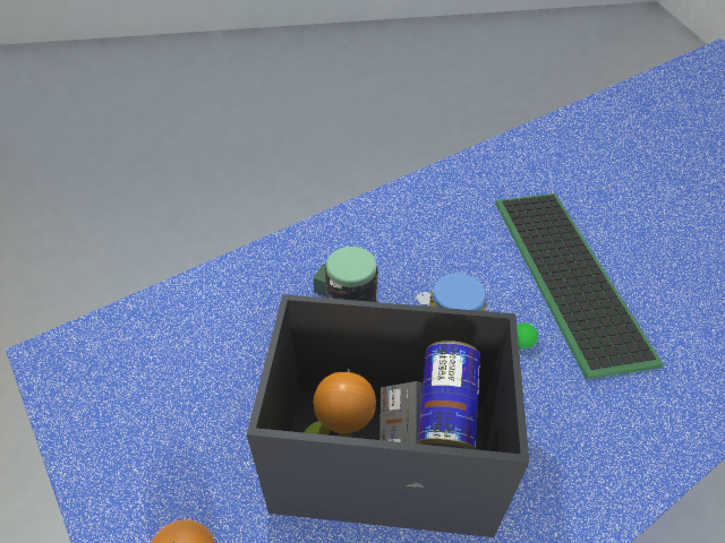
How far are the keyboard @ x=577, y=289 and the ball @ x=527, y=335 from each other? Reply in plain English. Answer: Best guess: 6.6 inches.
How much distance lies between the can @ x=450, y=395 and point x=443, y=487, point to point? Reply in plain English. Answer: 4.2 inches
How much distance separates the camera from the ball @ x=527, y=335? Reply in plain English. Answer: 37.7 inches, roughly.
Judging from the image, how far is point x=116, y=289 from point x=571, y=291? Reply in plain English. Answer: ~66.1 inches
